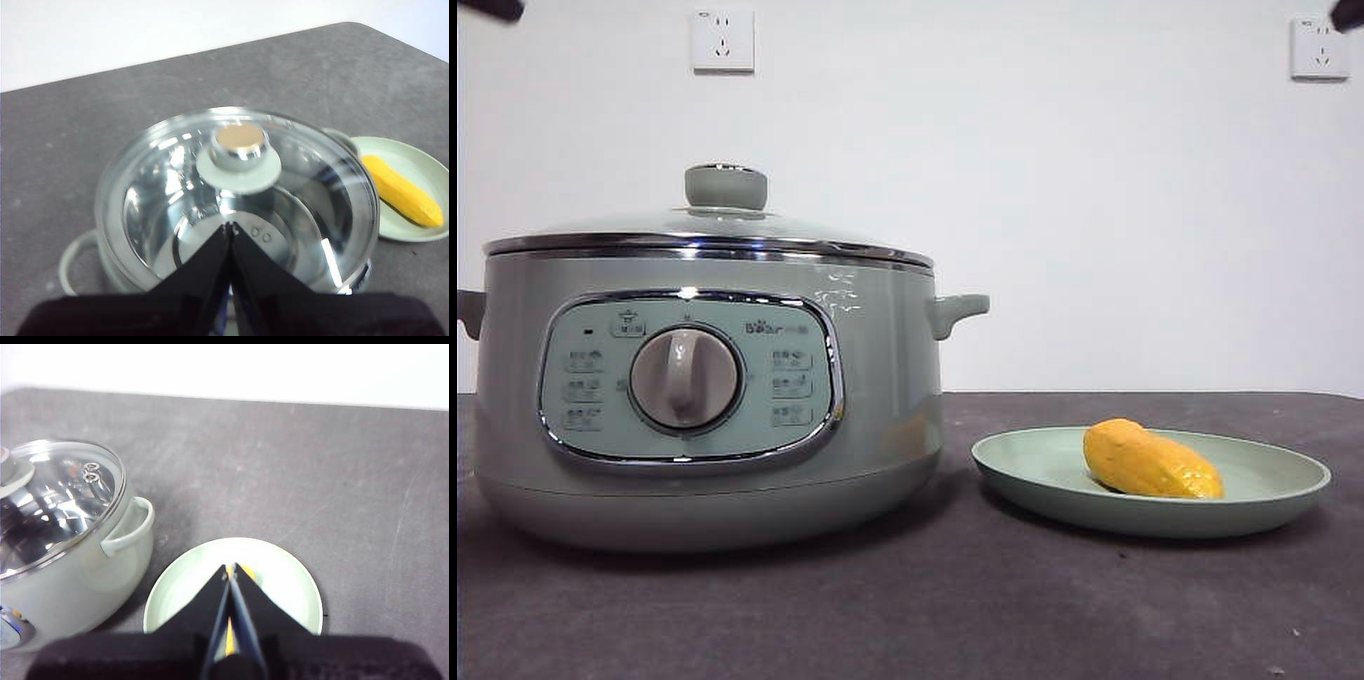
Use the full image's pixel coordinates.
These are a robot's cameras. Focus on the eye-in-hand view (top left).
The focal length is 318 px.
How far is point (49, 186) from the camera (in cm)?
47.1
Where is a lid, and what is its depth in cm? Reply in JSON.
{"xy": [238, 176], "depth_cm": 24.7}
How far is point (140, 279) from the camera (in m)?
0.22
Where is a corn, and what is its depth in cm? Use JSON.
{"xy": [401, 191], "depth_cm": 42.0}
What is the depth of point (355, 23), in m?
0.97
